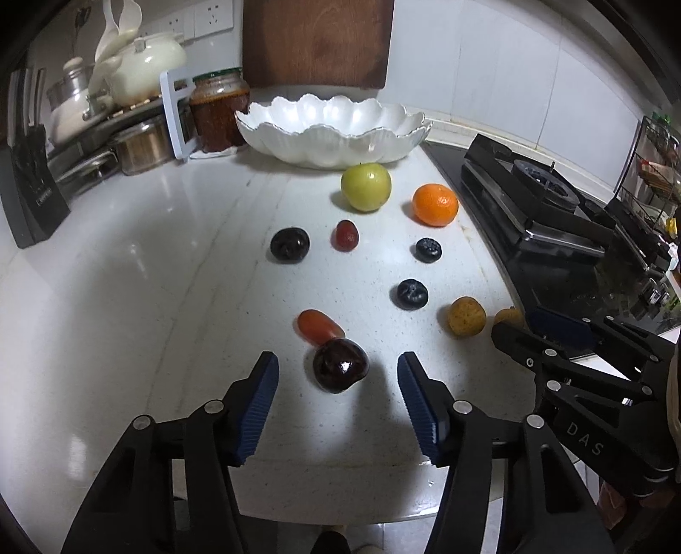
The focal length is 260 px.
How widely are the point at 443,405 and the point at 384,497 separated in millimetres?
69

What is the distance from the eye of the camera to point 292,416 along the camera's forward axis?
0.407 feet

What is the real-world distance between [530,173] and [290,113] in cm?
41.7

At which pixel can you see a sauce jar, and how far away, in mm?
(219, 111), 301 mm

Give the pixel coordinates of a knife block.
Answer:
(30, 200)

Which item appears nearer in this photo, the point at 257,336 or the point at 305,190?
the point at 257,336

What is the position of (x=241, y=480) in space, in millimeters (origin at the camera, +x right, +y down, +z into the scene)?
(-48, 95, 99)

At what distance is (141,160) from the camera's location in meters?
0.32

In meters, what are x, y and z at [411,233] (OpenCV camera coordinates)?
(0.068, -0.051, 0.228)

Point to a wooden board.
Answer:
(317,43)

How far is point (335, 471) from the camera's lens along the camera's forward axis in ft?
0.35

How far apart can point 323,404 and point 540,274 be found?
8.89 inches

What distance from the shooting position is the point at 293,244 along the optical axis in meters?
0.18

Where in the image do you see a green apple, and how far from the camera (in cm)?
(365, 186), 21.7 cm

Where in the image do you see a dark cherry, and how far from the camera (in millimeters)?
(341, 365), 122 millimeters

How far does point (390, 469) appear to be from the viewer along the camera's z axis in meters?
0.11

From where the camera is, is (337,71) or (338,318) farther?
(337,71)

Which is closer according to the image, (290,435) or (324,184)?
(290,435)

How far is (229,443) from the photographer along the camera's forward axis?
0.06 meters

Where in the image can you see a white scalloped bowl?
[332, 128]

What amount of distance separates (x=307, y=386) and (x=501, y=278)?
183mm

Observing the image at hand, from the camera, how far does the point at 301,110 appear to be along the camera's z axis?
395 millimetres

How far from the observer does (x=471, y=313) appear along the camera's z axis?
0.15 meters
